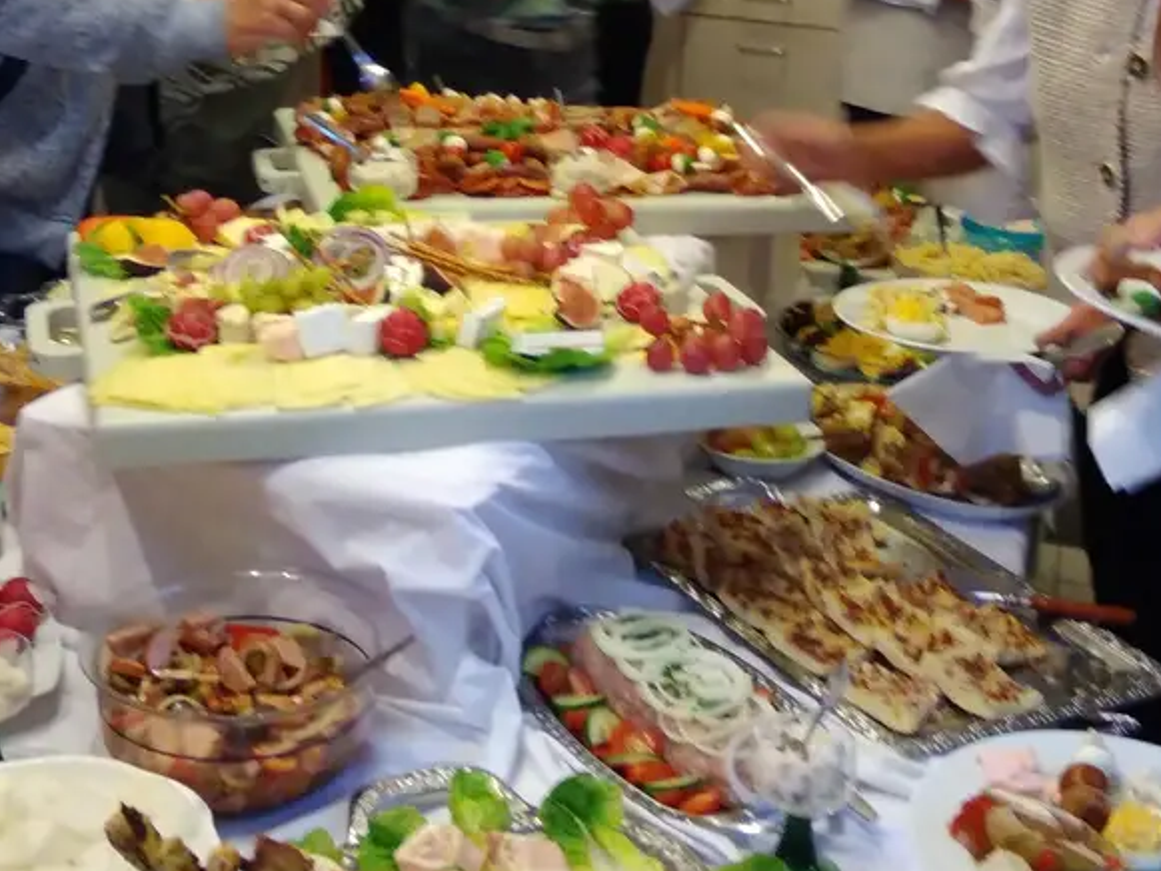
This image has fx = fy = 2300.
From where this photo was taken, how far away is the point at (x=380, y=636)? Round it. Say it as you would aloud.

one hundred fifty-three centimetres

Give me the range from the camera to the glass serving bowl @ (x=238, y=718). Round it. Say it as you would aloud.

one hundred thirty-nine centimetres

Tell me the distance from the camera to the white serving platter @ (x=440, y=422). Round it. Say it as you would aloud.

one hundred fifty-nine centimetres

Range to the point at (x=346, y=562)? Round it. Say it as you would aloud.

one hundred fifty-six centimetres

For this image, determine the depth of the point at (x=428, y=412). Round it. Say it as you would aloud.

one hundred fifty-nine centimetres

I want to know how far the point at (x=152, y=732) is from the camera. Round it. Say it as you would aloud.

one hundred thirty-nine centimetres

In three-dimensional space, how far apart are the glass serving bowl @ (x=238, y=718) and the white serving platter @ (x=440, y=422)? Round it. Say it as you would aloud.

twenty-eight centimetres

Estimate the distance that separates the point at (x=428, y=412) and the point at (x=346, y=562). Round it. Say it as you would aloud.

twelve centimetres

